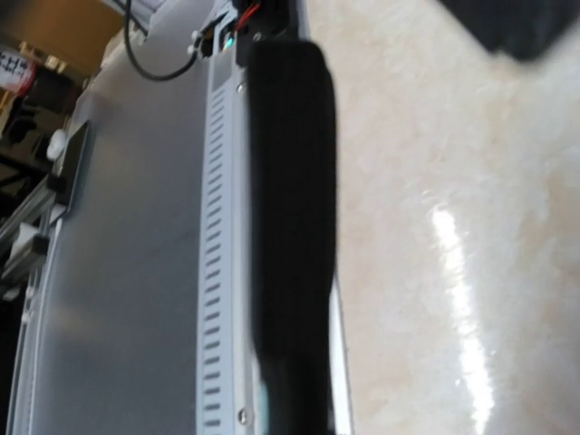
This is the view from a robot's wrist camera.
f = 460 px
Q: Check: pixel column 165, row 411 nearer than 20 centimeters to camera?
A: no
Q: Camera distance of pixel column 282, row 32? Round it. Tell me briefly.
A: It's roughly 39 centimeters from the lens.
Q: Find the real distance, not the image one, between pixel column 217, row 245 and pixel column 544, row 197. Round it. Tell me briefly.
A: About 23 centimeters.
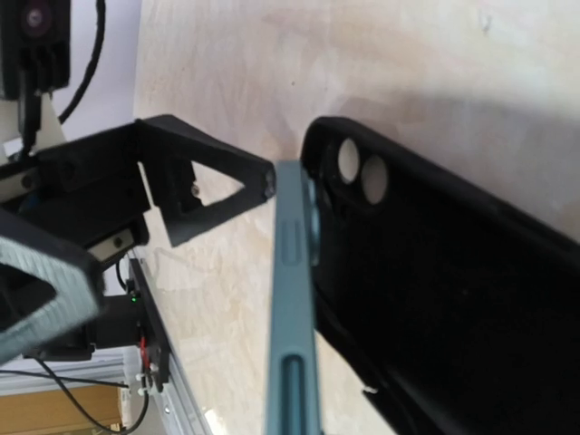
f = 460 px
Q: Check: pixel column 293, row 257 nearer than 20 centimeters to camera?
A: yes
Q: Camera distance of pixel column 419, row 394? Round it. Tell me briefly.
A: It's roughly 13 centimeters from the lens.
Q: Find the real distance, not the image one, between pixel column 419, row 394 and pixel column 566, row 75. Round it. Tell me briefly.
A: About 10 centimeters.
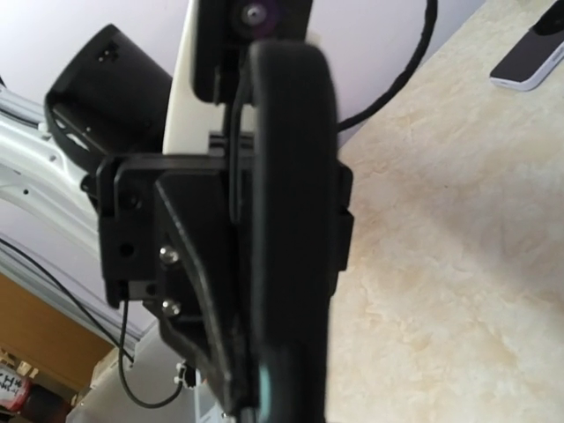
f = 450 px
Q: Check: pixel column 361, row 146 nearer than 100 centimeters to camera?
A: yes
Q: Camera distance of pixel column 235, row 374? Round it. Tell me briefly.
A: It's roughly 11 centimeters from the lens.
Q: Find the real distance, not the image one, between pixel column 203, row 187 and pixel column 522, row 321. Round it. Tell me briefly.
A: About 25 centimeters.
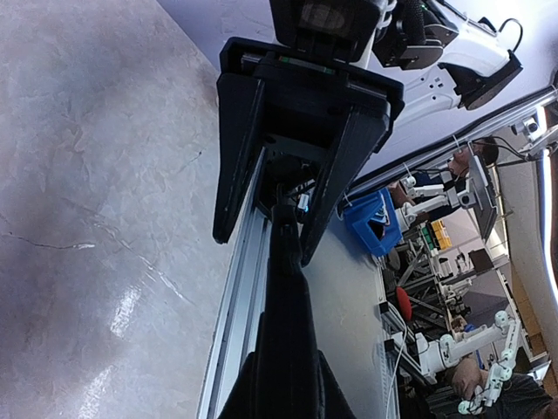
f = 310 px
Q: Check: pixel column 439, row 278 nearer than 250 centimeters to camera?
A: no
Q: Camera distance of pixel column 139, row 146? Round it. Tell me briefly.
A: It's roughly 30 centimeters from the lens.
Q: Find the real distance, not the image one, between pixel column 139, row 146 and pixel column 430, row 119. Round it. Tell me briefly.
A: About 62 centimeters.
